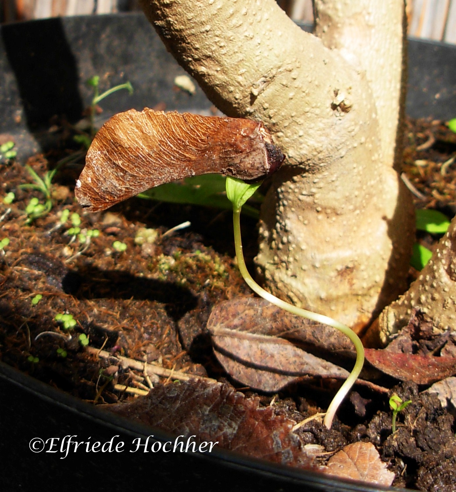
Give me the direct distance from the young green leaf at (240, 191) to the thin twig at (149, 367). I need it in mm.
~40 millimetres
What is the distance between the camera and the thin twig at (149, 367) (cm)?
~13 centimetres
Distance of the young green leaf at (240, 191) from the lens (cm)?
~11 centimetres
